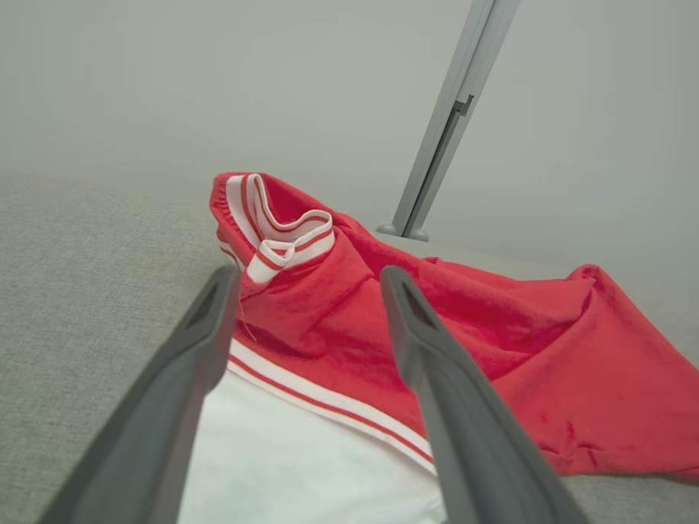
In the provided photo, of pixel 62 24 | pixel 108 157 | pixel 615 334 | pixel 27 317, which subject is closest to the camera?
pixel 27 317

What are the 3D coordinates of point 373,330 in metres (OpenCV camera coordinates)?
(0.014, 0.040, 0.223)

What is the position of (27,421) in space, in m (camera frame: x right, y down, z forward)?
(-0.152, 0.076, 0.163)

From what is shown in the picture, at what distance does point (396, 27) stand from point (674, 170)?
585mm

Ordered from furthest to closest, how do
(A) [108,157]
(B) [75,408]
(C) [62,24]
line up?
(A) [108,157] > (C) [62,24] > (B) [75,408]

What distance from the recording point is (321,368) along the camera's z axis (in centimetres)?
22.1

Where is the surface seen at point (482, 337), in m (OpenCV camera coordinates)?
(0.093, 0.053, 0.270)

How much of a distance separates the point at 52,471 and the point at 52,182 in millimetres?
337

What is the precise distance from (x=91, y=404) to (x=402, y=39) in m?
0.60

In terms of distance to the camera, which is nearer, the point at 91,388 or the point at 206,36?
the point at 91,388

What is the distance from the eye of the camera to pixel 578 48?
1.922ft

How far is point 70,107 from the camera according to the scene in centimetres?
58.2

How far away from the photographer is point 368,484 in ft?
0.59

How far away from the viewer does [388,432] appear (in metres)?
0.19

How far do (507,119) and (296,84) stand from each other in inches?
14.16

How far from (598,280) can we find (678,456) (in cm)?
15.8

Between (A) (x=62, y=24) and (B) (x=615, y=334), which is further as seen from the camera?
(A) (x=62, y=24)

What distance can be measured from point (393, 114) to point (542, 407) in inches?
20.32

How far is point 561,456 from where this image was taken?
212 mm

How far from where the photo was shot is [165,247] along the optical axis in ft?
0.98

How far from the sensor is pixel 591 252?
0.81 metres

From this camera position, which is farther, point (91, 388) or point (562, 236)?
point (562, 236)

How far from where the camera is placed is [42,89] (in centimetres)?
56.2
